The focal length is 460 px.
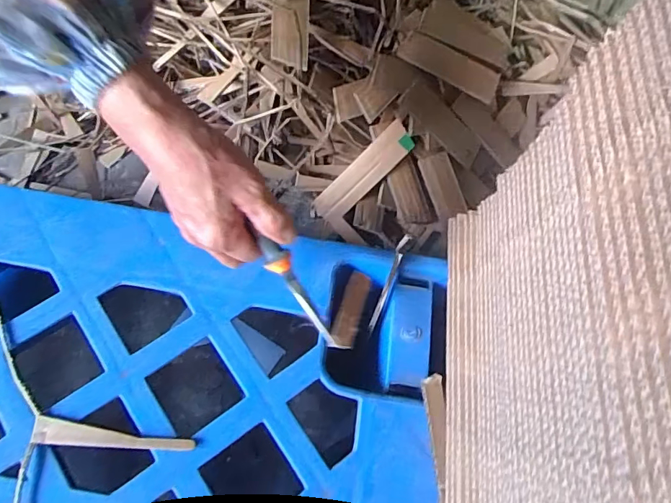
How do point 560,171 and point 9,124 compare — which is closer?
point 560,171

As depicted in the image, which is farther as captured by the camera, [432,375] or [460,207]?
[460,207]

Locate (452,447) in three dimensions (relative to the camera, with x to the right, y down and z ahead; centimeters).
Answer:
(8.8, 15.0, 36.0)

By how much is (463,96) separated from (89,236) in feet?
1.50

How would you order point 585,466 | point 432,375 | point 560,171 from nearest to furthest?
1. point 585,466
2. point 560,171
3. point 432,375

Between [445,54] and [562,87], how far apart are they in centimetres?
18.3

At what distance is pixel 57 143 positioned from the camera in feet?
1.73

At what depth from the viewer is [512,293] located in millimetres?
303

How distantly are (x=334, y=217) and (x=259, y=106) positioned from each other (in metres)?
0.16

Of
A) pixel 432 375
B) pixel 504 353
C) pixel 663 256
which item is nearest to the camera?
pixel 663 256

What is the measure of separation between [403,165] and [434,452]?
0.33m

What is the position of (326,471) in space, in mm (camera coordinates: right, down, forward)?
(-8, 171, 357)

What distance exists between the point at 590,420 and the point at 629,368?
0.04m

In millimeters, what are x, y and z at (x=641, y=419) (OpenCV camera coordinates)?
(107, 59, 173)

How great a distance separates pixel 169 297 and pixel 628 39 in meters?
0.47

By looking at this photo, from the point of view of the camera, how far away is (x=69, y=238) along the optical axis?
0.39m

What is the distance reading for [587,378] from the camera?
21.8 centimetres

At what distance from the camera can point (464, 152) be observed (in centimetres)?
57.8

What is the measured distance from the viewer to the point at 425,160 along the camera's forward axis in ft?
1.85

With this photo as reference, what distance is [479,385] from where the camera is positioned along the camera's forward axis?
1.135 feet

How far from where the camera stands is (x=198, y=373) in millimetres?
495

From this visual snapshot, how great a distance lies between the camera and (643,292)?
18.0 centimetres

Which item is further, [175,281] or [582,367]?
[175,281]
